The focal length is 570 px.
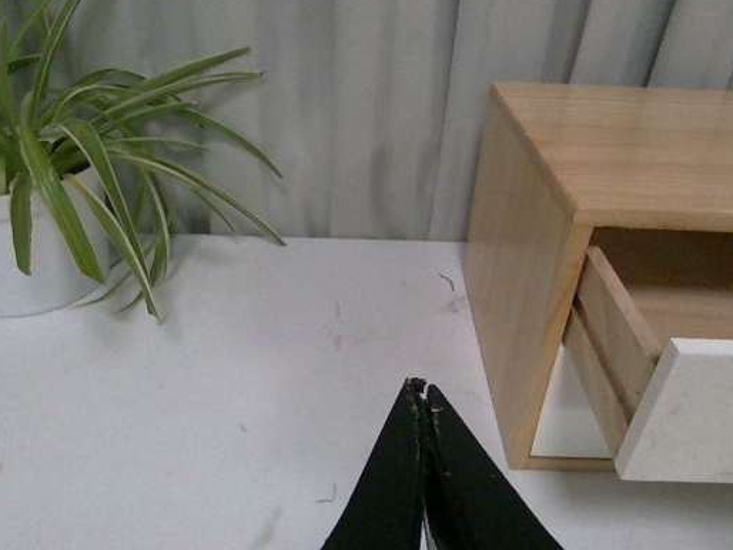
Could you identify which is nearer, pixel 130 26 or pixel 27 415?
pixel 27 415

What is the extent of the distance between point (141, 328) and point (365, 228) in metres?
0.275

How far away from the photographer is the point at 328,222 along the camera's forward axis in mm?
673

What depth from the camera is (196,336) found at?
52.4 centimetres

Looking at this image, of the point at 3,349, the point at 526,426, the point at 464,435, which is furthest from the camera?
the point at 3,349

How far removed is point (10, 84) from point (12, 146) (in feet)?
0.285

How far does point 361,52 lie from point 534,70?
0.167 m

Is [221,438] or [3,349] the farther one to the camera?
[3,349]

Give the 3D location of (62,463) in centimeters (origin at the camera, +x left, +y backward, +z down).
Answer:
(21.7, -40.2, 13.4)

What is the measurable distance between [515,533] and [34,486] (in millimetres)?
417

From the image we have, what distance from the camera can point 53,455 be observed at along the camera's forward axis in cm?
40.7

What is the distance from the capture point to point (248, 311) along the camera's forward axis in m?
0.559

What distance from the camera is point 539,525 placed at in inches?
2.70

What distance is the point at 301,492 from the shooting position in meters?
0.392

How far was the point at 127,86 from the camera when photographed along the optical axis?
1.854 ft

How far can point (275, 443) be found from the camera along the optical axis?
1.402 ft

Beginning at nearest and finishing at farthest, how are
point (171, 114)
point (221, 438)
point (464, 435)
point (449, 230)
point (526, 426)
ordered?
point (464, 435), point (526, 426), point (221, 438), point (171, 114), point (449, 230)

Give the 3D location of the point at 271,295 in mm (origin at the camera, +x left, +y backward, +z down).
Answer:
(97, -583, 21)

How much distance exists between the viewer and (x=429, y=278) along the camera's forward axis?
621 millimetres

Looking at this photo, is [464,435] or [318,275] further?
[318,275]

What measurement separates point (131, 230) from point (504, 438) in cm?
34.0

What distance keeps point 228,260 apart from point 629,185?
0.439 metres

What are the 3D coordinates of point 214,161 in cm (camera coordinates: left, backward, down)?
(16.7, -62.1, -12.5)
